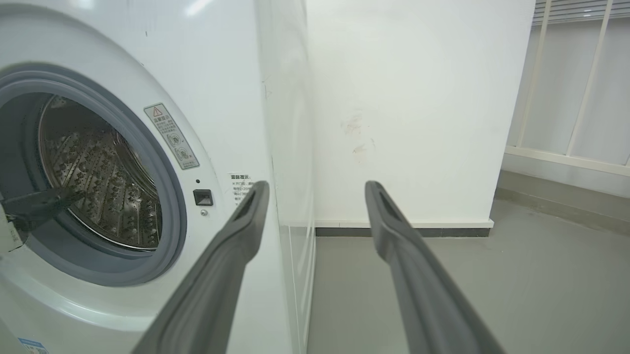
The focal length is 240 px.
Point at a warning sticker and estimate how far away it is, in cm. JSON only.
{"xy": [158, 114], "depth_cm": 27.6}
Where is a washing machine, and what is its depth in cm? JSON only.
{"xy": [154, 87], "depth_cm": 26.2}
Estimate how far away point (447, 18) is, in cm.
72.1
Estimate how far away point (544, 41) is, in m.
1.096
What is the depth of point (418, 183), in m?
0.919
